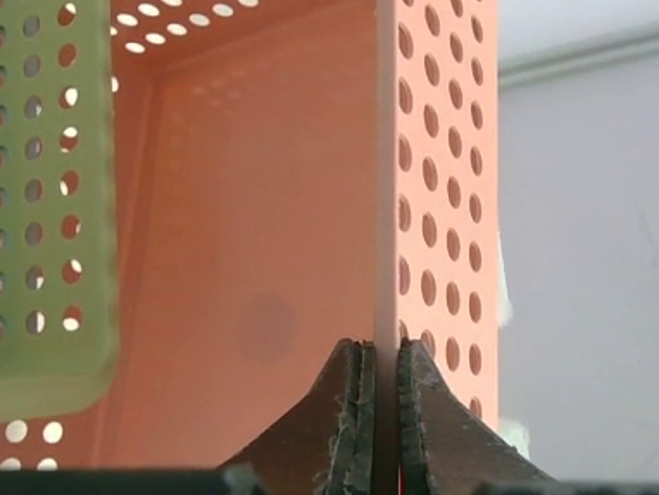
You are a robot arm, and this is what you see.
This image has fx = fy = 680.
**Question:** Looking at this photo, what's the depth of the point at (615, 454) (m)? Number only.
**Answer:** 0.831

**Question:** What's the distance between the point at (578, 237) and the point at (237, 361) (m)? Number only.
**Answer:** 0.720

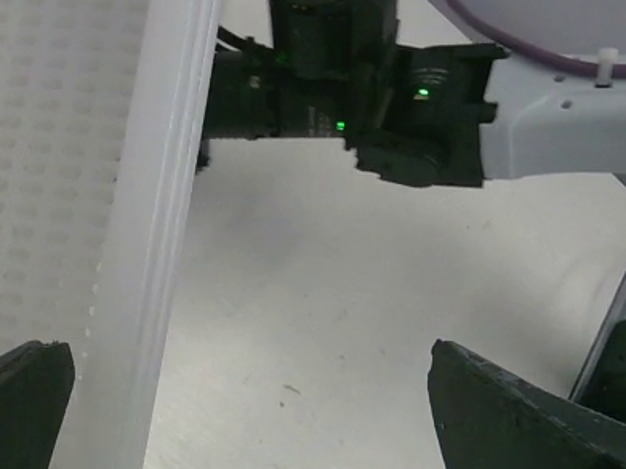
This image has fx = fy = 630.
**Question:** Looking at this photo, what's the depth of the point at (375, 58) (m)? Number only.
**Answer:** 0.359

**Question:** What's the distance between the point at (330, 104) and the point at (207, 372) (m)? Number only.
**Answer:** 0.236

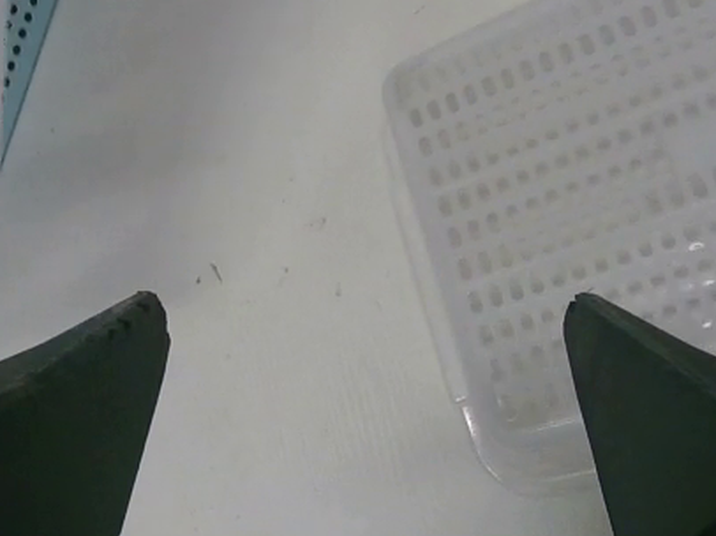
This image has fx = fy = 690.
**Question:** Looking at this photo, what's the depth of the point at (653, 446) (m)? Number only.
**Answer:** 0.106

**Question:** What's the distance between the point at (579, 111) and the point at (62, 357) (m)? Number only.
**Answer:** 0.251

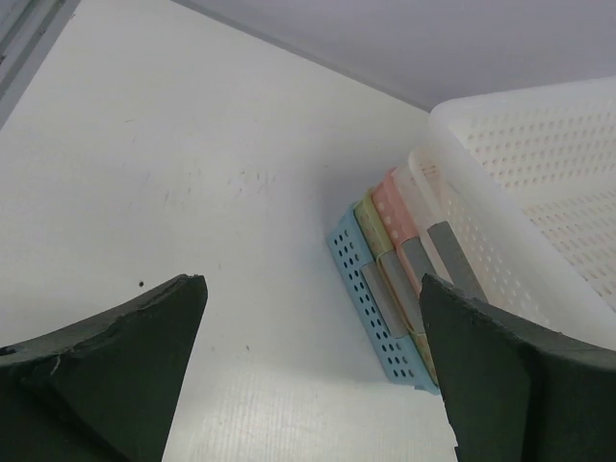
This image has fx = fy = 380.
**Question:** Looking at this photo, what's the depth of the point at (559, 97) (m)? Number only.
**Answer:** 0.335

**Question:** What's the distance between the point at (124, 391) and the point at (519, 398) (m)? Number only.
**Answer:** 0.089

